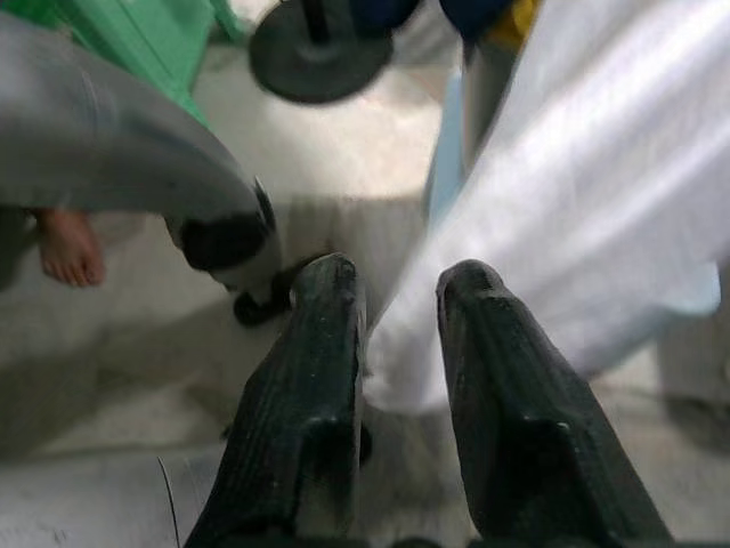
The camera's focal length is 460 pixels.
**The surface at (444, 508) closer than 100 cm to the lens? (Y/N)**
Y

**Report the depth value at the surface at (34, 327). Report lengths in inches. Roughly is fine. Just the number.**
34

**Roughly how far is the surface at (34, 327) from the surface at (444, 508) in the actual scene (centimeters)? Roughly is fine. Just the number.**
80

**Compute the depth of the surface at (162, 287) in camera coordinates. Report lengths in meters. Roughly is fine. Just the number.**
0.85

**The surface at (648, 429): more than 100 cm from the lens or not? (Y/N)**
N

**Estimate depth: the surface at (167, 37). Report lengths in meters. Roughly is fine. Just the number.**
0.76

